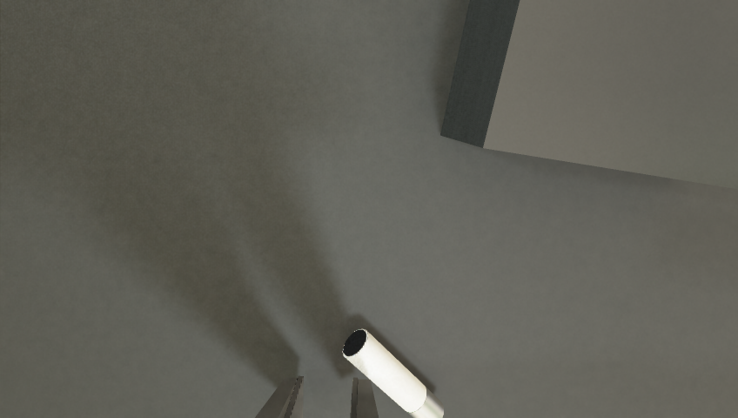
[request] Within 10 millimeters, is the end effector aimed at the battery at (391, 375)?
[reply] no
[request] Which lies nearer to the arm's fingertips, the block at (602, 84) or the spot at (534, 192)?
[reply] the spot at (534, 192)
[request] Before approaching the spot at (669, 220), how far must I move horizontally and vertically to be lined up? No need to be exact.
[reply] right 123 millimeters, up 54 millimeters
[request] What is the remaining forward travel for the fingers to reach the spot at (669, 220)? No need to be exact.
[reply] 21 millimeters
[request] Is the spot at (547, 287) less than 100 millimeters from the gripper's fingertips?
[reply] yes
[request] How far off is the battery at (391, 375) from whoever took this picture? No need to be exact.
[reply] 120 millimeters
